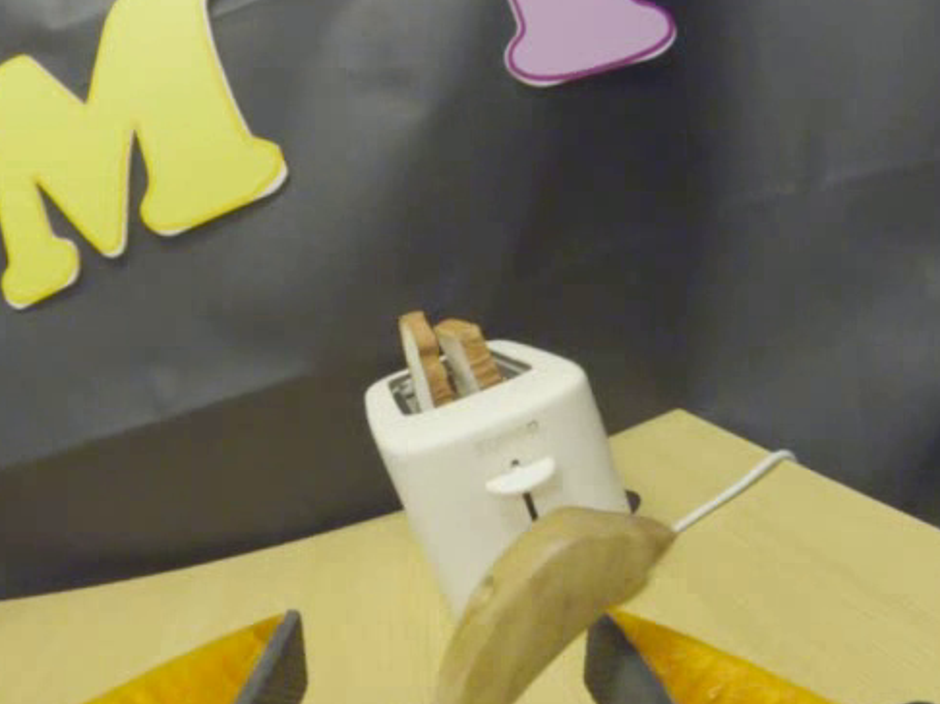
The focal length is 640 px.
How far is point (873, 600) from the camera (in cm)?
25.7
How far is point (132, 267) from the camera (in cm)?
54.9
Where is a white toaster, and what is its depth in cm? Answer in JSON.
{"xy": [494, 459], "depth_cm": 32.6}
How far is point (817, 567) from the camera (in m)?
0.31
